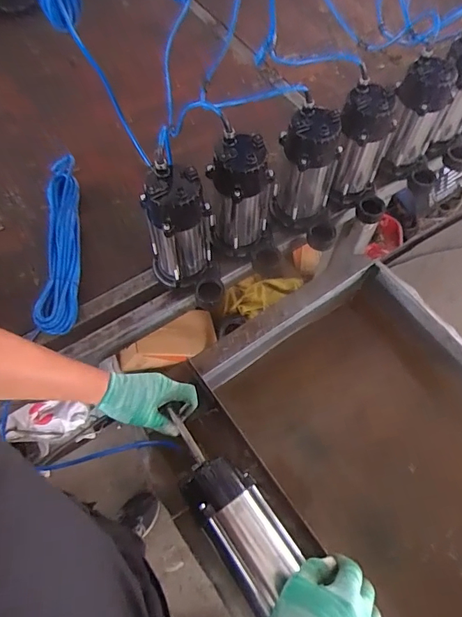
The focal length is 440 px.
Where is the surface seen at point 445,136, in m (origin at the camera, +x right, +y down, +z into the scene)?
(0.485, -0.387, 1.004)

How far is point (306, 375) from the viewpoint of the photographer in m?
0.961

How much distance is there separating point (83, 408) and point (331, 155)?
99.6 centimetres

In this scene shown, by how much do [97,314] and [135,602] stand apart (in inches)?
19.22

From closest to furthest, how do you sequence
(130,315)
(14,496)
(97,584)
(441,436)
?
(14,496) < (97,584) < (130,315) < (441,436)

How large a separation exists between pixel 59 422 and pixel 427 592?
100.1cm

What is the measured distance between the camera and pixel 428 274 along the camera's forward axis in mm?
1799

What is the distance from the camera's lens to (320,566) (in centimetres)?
50.6

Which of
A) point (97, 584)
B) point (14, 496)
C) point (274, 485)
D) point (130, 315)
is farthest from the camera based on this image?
point (130, 315)

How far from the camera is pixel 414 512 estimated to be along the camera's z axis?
0.868 metres

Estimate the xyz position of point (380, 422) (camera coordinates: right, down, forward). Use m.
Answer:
(0.310, 0.238, 0.929)

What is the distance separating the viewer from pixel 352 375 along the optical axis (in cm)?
94.9

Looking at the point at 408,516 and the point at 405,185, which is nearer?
the point at 408,516

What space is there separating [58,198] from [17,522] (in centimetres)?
70.5

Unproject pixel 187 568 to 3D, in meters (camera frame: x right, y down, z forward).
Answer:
(-0.124, 0.746, 1.281)

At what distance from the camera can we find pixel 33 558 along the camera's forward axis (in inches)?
12.36

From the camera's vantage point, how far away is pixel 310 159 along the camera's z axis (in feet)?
2.497

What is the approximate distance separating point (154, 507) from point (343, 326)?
810 millimetres

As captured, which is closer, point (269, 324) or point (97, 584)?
point (97, 584)

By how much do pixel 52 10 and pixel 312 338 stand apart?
0.736 metres

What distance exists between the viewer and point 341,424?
94.4 cm

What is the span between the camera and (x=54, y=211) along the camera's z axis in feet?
2.854

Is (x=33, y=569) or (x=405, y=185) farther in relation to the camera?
(x=405, y=185)
